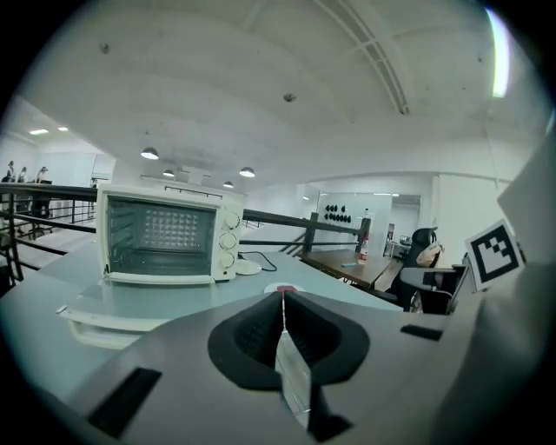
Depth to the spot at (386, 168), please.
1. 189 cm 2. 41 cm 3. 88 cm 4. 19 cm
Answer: 1. 189 cm
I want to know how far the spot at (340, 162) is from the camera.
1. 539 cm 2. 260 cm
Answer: 2. 260 cm
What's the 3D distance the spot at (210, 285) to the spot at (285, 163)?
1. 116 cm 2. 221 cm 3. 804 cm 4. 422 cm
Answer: 4. 422 cm
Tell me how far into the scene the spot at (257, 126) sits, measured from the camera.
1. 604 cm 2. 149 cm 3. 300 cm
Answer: 3. 300 cm
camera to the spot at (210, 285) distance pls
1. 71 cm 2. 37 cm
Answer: 2. 37 cm
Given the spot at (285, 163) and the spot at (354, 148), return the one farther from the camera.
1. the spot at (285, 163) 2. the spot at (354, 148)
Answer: 1. the spot at (285, 163)
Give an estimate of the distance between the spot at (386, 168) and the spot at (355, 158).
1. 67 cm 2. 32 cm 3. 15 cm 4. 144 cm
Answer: 1. 67 cm
